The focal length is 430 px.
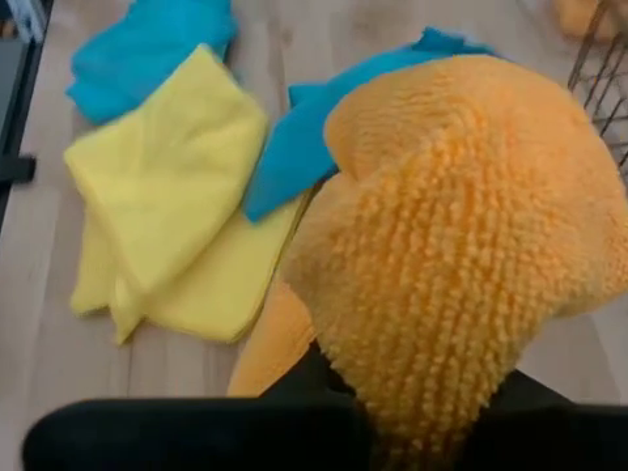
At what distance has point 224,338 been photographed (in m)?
0.28

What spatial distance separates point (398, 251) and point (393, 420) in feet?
0.08

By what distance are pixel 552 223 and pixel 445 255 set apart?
0.065 feet

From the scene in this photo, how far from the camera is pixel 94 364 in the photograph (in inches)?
11.39

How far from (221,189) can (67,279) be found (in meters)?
0.13

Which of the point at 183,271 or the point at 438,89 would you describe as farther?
the point at 183,271

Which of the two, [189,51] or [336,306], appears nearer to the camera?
[336,306]

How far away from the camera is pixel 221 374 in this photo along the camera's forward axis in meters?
0.27

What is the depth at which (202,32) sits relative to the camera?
36.3 cm

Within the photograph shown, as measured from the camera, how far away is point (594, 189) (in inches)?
2.89

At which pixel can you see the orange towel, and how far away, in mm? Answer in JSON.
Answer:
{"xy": [432, 380], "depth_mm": 61}

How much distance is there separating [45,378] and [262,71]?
288mm

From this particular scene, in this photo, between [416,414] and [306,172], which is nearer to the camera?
[416,414]

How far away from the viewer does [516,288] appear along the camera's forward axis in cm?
6.2

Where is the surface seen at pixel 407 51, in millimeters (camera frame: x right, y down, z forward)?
(66, -130, 294)

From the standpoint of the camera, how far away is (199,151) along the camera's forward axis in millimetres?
310

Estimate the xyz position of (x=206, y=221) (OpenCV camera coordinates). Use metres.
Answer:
(-0.074, -0.009, 0.300)

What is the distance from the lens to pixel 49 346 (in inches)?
11.80
